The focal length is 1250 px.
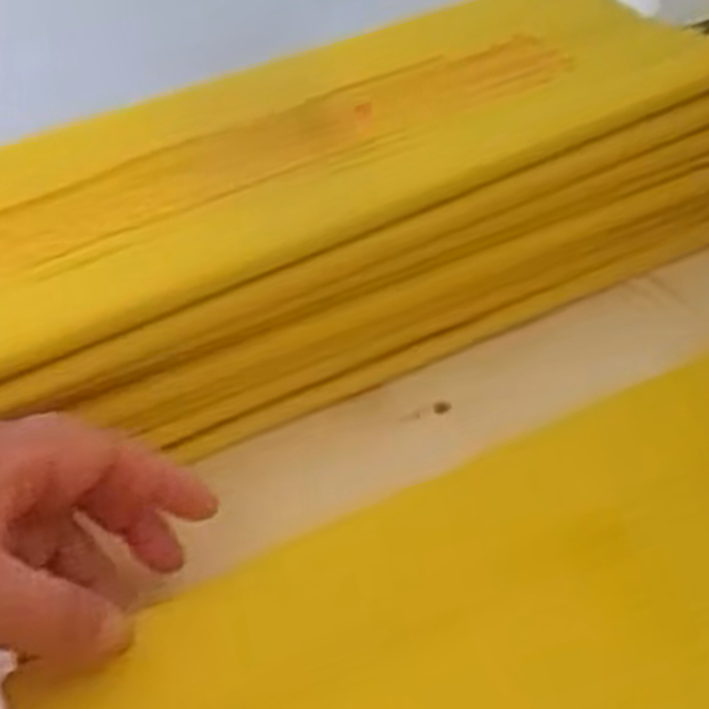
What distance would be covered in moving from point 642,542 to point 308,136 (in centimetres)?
20.5

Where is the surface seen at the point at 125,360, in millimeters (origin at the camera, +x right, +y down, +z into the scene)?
(-74, 2, 402)

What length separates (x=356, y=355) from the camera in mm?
465

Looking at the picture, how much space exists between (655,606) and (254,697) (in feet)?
0.40

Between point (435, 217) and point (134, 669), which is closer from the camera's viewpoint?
point (134, 669)

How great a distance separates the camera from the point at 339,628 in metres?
0.36

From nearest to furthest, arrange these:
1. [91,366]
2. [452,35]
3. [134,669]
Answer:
[134,669] → [91,366] → [452,35]

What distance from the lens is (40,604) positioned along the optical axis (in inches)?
12.59

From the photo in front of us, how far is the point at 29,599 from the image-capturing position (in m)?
0.32

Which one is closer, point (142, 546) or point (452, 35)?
point (142, 546)

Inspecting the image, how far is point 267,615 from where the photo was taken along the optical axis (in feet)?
1.20

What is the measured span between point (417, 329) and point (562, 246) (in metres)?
0.07

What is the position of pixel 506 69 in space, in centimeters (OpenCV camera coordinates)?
(6.6, -12.4, 55.0)

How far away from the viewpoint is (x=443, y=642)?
35.9 centimetres

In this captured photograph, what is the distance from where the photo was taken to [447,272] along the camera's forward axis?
479mm

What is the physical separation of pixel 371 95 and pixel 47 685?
0.29 m

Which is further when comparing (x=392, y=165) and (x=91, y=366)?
(x=392, y=165)

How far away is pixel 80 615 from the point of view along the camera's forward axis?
0.33 metres

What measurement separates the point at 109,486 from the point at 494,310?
0.626ft

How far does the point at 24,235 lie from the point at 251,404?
0.332 ft

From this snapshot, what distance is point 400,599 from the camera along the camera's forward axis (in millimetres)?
370

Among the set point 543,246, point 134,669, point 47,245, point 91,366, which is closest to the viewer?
point 134,669

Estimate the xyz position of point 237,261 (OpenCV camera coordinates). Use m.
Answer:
(-0.040, -0.032, 0.424)
